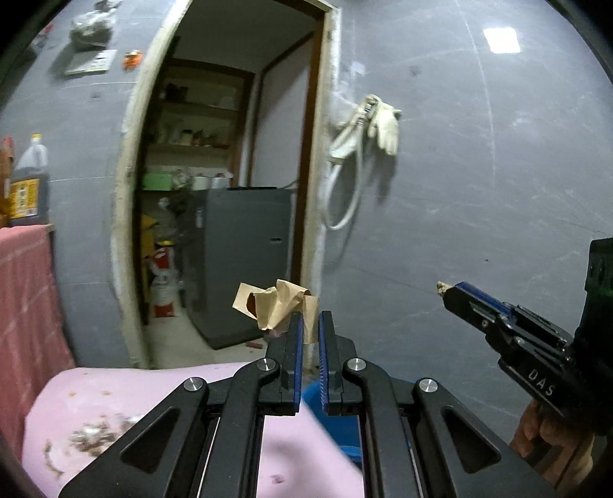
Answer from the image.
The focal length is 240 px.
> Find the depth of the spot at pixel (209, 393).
Roughly 7 centimetres from the viewpoint.
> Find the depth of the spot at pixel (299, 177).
Roughly 97 centimetres from the viewpoint.
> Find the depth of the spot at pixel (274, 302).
Roughly 12 centimetres from the viewpoint.
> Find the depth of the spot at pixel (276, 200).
Roughly 122 centimetres from the viewpoint.
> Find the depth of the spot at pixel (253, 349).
Roughly 122 centimetres from the viewpoint.
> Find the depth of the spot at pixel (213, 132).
Roughly 172 centimetres from the viewpoint.
